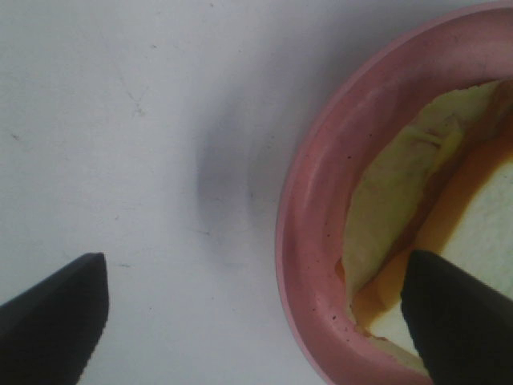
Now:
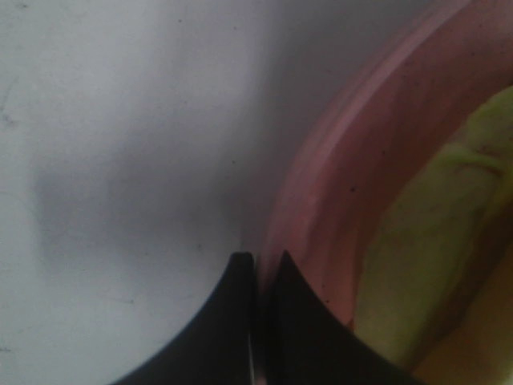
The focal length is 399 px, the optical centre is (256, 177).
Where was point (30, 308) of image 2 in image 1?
[144, 235]
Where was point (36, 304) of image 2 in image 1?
[148, 232]
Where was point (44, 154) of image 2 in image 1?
[158, 132]
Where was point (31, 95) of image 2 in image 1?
[153, 96]
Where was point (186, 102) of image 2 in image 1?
[243, 98]
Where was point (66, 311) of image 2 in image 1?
[166, 238]
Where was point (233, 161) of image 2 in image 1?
[273, 136]
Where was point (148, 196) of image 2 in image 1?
[219, 159]
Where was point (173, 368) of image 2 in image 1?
on the gripper
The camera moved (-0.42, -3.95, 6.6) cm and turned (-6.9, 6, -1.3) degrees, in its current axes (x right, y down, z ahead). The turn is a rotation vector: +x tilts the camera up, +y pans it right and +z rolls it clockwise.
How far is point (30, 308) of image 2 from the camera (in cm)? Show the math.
Match in image 1: (144, 235)
Lens distortion: small
Corrected for the turn = (144, 235) rotated by (6.9, -6, 1.3) degrees = (98, 185)
Shift in y = 185 - 308 = -123 px
Pixels from centre = 185 - 177 = 8 px
Depth = (focal length · move down - pixels from centre · move ahead) / shift = (399 · (-3.95) - 8 · 6.6) / (-123) = (-1576.05 - 52.8) / (-123) = -1628.85 / (-123) = 13.2 cm
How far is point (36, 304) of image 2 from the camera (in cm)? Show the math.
Match in image 1: (148, 232)
Lens distortion: small
Corrected for the turn = (148, 232) rotated by (6.9, -6, 1.3) degrees = (102, 182)
Shift in y = 182 - 304 = -122 px
Pixels from centre = 182 - 177 = 5 px
Depth = (focal length · move down - pixels from centre · move ahead) / shift = (399 · (-3.95) - 5 · 6.6) / (-122) = (-1576.05 - 33) / (-122) = -1609.05 / (-122) = 13.2 cm
